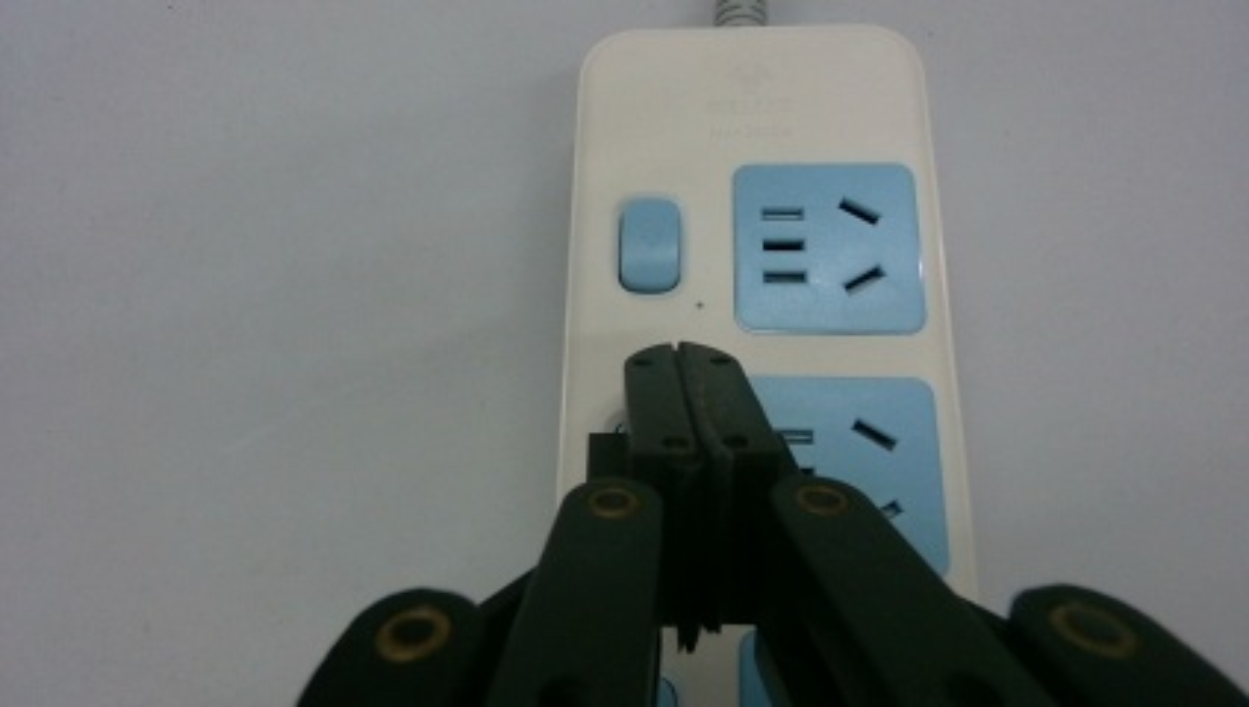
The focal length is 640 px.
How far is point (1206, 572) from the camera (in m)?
0.128
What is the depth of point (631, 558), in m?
0.061
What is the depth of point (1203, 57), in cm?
15.7
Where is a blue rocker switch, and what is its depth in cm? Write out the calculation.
Position in the image: (652, 245)
Opposite edges: (651, 198), (651, 293)
Apparent span = 293 − 198 = 95 px
Real span ≈ 1.8 cm
Depth = focal length × real span ÷ apparent span = 640 × 1.8 ÷ 95 = 12.1 cm
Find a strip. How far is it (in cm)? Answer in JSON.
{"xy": [767, 134], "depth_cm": 12.5}
